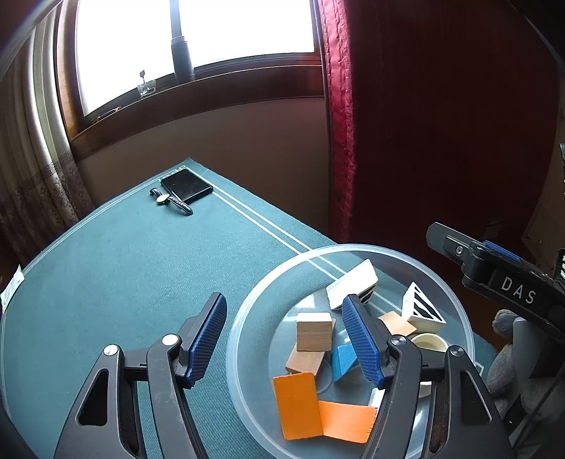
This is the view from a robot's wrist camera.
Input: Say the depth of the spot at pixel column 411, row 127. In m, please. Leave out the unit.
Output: 0.395
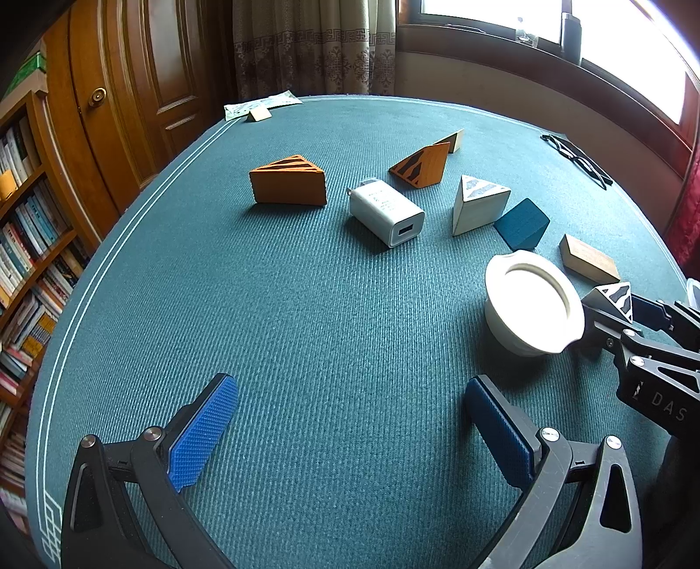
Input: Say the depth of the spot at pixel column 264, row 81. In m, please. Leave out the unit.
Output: 0.715
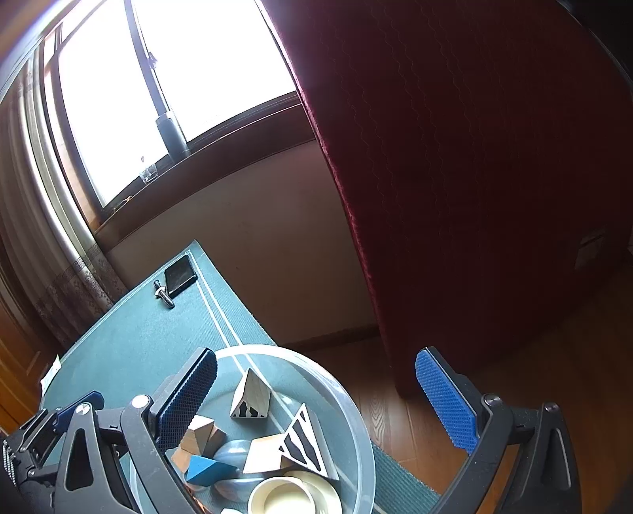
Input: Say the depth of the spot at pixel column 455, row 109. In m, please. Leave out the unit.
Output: 0.296
